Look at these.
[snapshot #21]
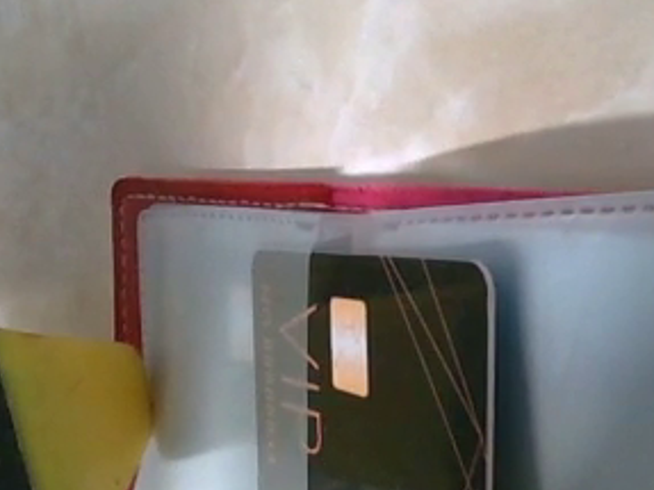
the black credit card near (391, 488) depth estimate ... 3.9 inches
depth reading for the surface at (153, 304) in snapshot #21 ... 6.0 inches
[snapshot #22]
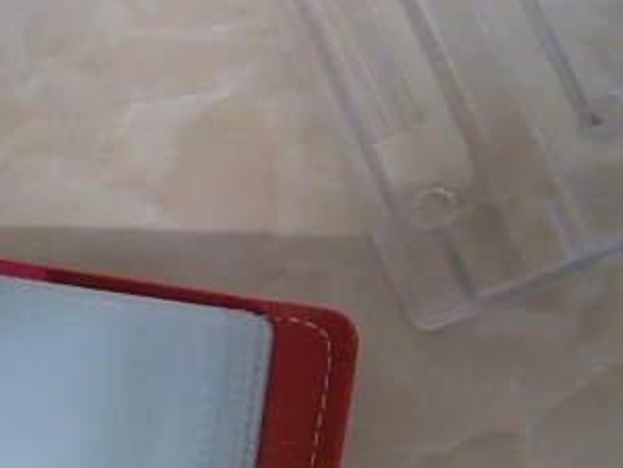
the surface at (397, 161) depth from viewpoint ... 5.9 inches
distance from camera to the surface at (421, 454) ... 5.6 inches
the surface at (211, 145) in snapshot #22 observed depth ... 6.0 inches
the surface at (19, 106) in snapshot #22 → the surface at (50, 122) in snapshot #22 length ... 0.3 inches
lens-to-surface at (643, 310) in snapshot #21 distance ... 3.1 inches
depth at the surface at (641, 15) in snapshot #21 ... 3.3 inches
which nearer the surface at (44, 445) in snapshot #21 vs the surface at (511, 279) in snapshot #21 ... The surface at (511, 279) in snapshot #21
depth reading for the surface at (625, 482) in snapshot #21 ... 3.2 inches
